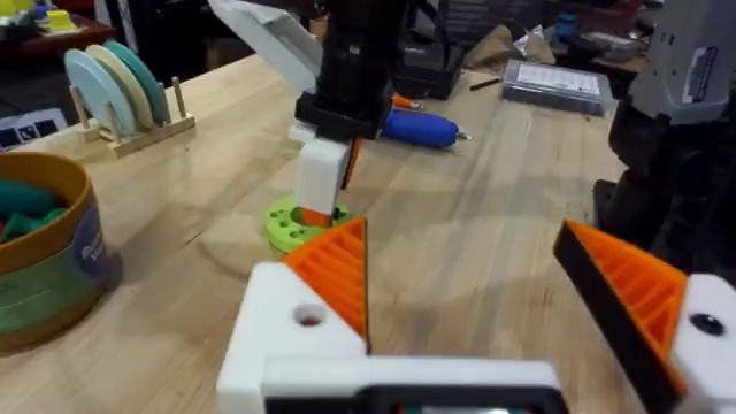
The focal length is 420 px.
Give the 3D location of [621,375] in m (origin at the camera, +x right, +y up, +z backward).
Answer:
(0.203, -0.129, -0.330)

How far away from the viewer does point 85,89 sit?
1.711ft

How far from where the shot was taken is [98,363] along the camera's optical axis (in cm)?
30.5

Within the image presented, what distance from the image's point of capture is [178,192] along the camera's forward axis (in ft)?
1.588

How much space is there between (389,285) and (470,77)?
651mm

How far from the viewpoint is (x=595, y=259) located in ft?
0.536

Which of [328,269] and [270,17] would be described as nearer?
[328,269]

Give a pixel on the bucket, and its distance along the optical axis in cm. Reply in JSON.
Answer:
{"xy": [40, 259], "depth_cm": 27.9}

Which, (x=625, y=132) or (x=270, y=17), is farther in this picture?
(x=625, y=132)

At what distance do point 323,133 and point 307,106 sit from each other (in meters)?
0.029

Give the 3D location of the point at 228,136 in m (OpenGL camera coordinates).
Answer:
(-0.197, 0.108, -0.603)

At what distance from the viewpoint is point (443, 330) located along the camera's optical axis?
352 mm

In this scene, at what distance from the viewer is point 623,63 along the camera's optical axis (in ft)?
4.811

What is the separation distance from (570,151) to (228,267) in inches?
20.99

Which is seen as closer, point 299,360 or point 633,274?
point 299,360

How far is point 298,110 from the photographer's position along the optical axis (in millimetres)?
317

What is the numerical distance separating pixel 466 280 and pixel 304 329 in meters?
0.302

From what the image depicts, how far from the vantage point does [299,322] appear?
135 millimetres
